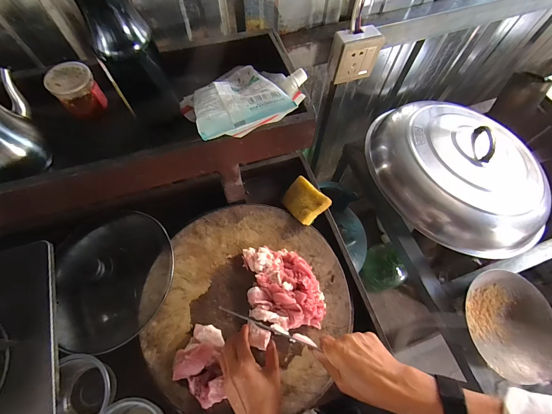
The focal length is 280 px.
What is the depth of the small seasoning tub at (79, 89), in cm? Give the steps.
Opposite edges: (59, 63), (90, 116)
Actual size ≈ 8.7 cm
Size in the image = √((90 − 59)² + (116 − 63)²) = 61 px
Distance = focal length × actual size / size in the image = 280 × 8.7 / 61 = 39.9 cm
